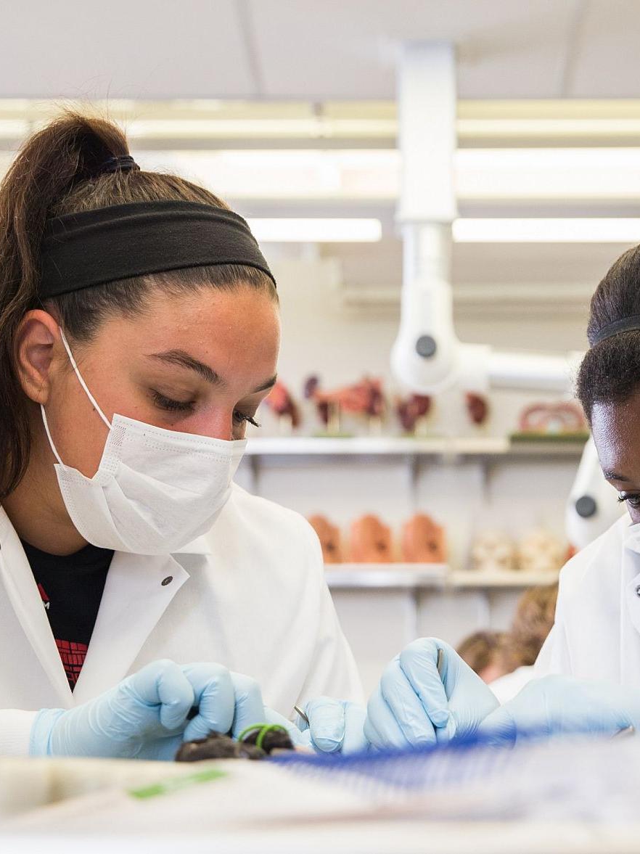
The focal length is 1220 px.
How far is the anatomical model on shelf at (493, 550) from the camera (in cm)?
609.0
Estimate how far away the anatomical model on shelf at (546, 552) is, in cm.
602.0
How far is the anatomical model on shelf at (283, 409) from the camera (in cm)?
619.5
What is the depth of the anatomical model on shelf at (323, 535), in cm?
596.9
